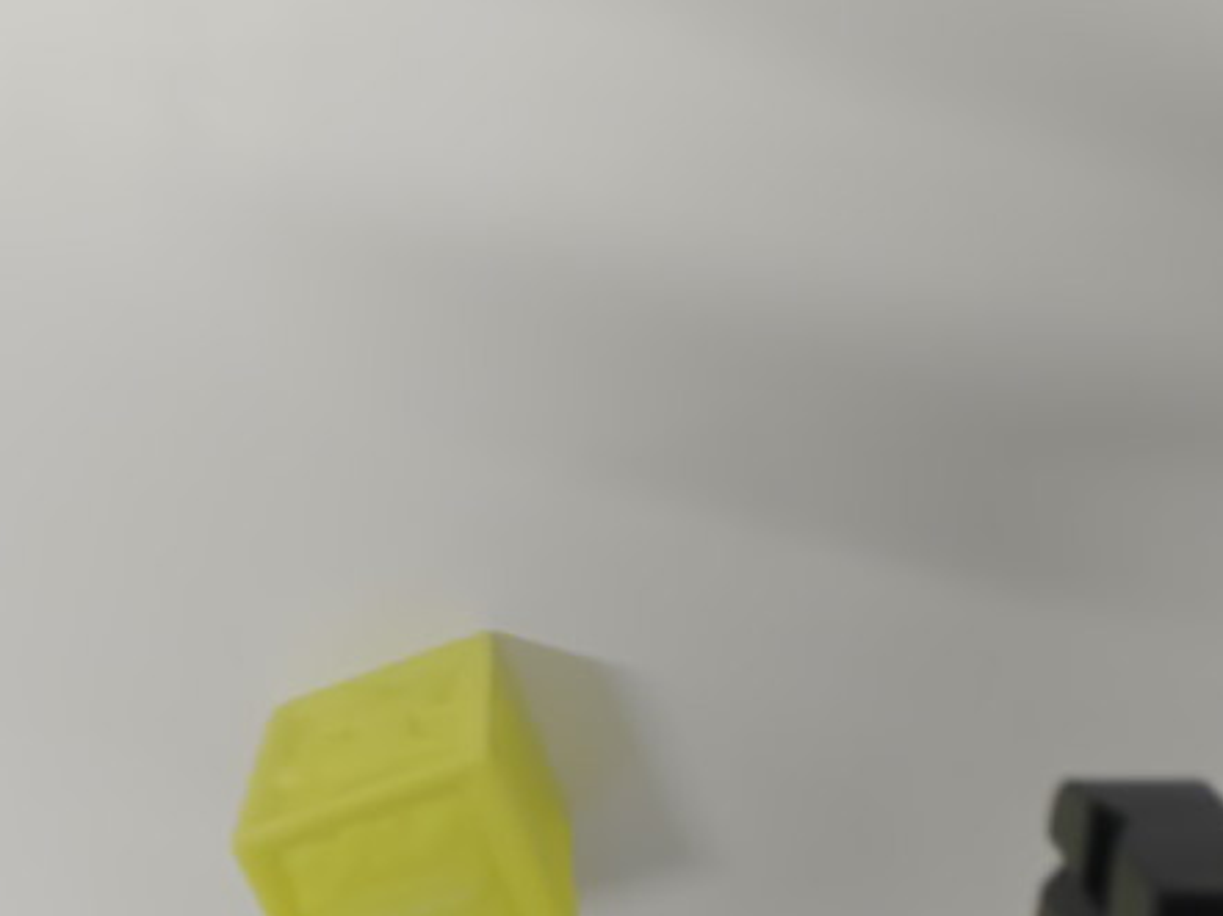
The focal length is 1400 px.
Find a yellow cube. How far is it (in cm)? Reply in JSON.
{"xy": [405, 842], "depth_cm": 27.6}
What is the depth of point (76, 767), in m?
0.326
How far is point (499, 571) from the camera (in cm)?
31.4
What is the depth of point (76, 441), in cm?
30.3
